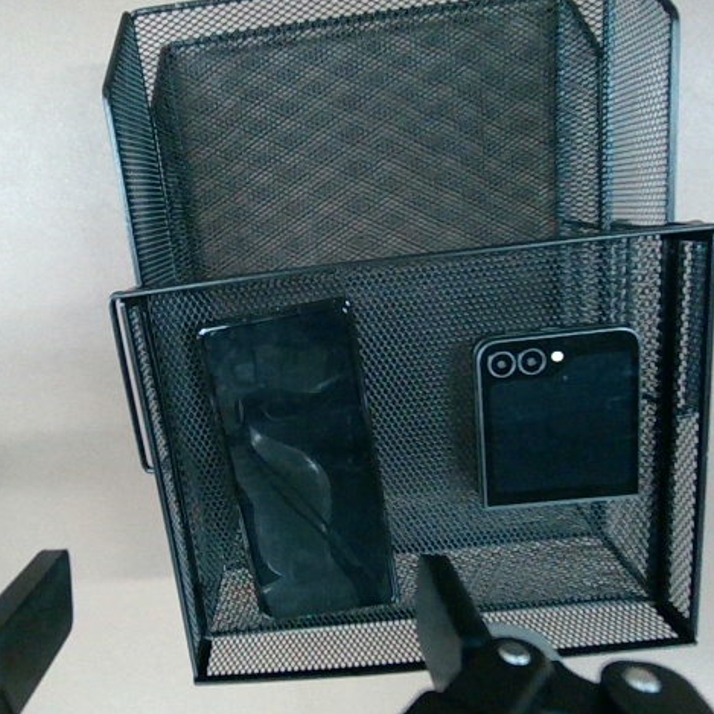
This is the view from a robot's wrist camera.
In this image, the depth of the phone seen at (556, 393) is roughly 26.2 centimetres.
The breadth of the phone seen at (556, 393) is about 7.1 centimetres.
